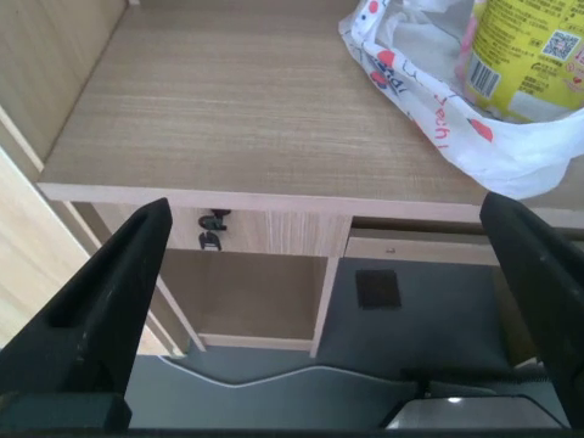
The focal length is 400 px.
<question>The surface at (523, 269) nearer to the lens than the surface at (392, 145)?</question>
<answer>Yes.</answer>
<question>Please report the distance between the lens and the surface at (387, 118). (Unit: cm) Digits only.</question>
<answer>45.5</answer>
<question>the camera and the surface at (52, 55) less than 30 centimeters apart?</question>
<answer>No.</answer>
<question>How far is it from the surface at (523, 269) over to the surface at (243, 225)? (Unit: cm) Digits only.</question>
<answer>37.3</answer>
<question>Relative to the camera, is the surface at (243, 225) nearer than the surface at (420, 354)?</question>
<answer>Yes.</answer>
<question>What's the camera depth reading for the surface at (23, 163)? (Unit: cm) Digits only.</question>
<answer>38.2</answer>
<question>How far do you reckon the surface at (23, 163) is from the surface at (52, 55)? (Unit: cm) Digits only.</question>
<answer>11.9</answer>
